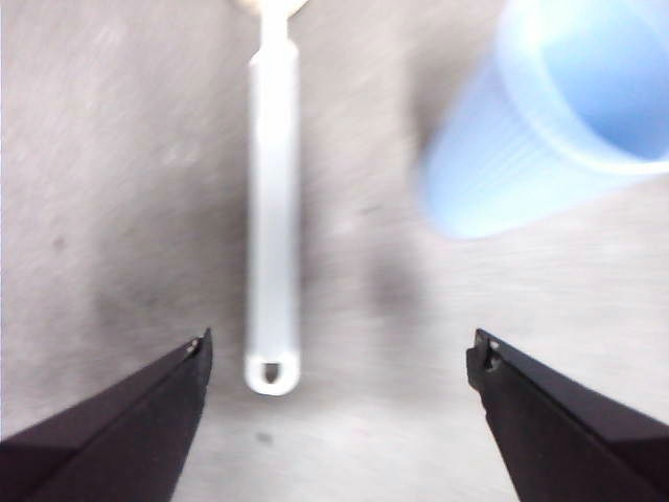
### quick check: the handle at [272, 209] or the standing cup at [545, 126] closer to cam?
the standing cup

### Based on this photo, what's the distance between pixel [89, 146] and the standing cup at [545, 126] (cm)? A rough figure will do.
20 cm

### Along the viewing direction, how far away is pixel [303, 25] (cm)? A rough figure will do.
27 cm

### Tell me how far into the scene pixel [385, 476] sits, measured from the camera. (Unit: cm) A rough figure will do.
21 cm

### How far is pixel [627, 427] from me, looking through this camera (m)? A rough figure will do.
0.08 m

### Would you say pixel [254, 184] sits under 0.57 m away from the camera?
yes

